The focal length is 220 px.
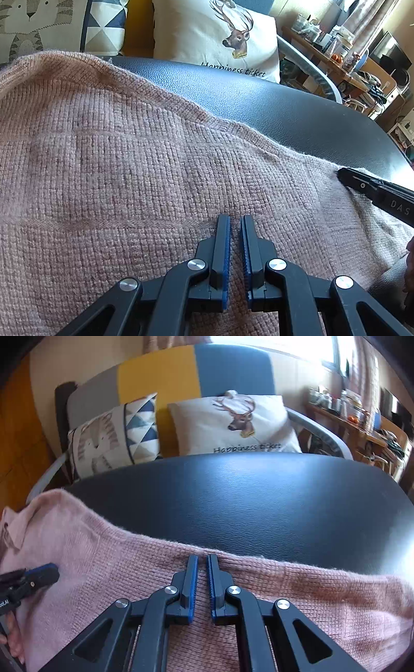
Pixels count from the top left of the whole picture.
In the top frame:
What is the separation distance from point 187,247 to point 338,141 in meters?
0.301

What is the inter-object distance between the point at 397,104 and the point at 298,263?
2.984 metres

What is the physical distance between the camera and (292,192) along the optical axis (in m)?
0.154

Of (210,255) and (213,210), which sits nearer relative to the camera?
(210,255)

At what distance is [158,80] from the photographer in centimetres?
19.8

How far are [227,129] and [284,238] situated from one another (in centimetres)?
9.1

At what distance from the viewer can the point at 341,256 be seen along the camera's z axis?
132 mm

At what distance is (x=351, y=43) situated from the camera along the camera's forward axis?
104.1 cm

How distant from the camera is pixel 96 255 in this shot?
3.43 inches

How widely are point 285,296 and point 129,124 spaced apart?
5.05 inches

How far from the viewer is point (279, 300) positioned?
63mm

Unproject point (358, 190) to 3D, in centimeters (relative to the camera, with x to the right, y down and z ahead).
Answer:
(15.1, 2.3, 17.9)

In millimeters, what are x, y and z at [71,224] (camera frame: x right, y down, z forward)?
(-68, 28, 91)

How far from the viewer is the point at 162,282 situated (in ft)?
0.221

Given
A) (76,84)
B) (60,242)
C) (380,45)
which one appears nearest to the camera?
(60,242)

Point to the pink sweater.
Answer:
(99, 178)

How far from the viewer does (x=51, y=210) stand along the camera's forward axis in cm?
8.9

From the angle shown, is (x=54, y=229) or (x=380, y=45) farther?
(x=380, y=45)
